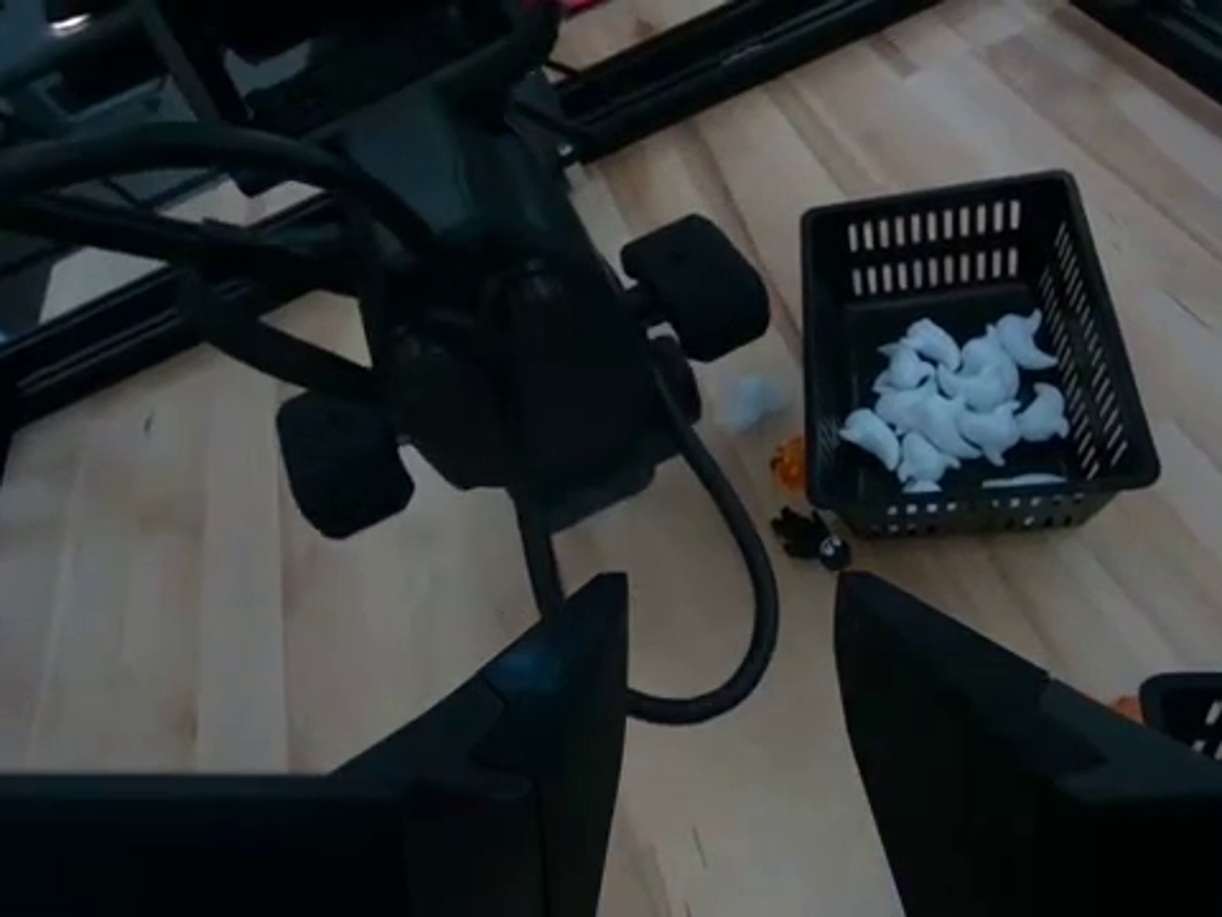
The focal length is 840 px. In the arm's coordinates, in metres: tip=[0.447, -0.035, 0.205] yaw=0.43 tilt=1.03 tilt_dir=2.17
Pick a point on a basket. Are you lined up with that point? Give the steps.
Basket: at (978, 360)
Going straight down, the gripper lands at: (863, 893)
Offset right in the image ≈ 0.080 m
Offset up in the image ≈ 0.198 m
Image right, in the arm's axes = (cos(yaw), sin(yaw)) = (cos(0.43), sin(0.43)) = (0.909, 0.417)
Image up, in the arm's axes = (-sin(yaw), cos(yaw)) = (-0.417, 0.909)
Move = offset right × image right + offset up × image up = 0.080 × (0.909, 0.417) + 0.198 × (-0.417, 0.909) = (-0.010, 0.213) m
Goal = tip + move = (0.447, -0.035) + (-0.010, 0.213) = (0.437, 0.178) m
Length of the move = √((-0.010)² + 0.213²) = 0.213 m
Lined up (within 0.02 m)? 0.213 ≥ 0.02, so no
